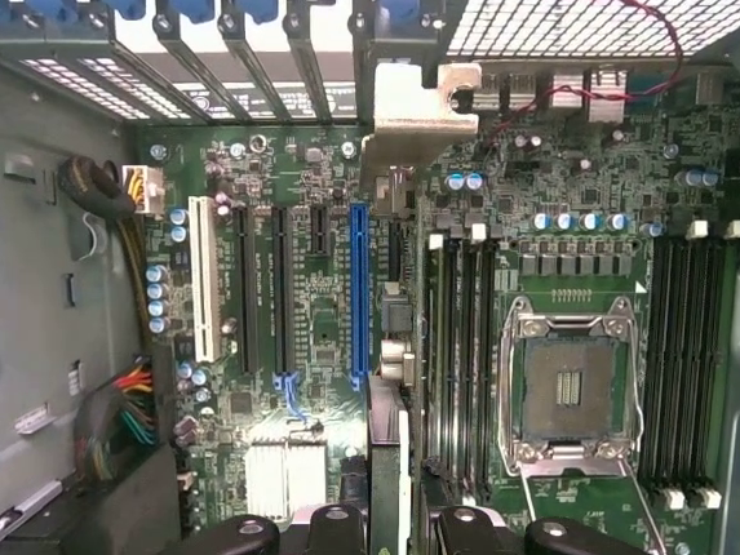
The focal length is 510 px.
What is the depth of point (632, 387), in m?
0.28
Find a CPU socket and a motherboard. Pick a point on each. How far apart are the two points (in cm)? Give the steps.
CPU socket: pixel (568, 394), depth ~ 28.3 cm
Motherboard: pixel (537, 280), depth ~ 27.6 cm
Offset across the image ~ 6.6 cm
Depth offset = 28.3 - 27.6 = 0.7 cm
Total distance = sqrt(offset across the image**2 + depth offset**2) = sqrt(6.6**2 + 0.7**2) = 6.6 cm
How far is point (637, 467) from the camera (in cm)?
28.9
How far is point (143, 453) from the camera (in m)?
0.25
